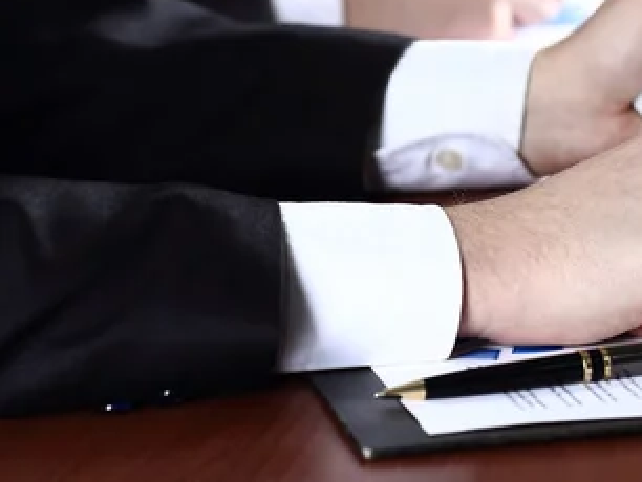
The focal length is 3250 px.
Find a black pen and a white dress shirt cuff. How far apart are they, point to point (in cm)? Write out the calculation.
Black pen: at (573, 365), depth ≈ 109.3 cm
White dress shirt cuff: at (370, 286), depth ≈ 113.0 cm
Difference across the image ≈ 7.5 cm
Depth difference = 113.0 - 109.3 = 3.7 cm
Straight-line distance = √(difference across the image² + depth difference²) = √(7.5² + 3.7²) = 8.4 cm
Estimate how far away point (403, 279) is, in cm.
112.6
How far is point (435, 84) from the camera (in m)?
1.351
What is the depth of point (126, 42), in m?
1.363
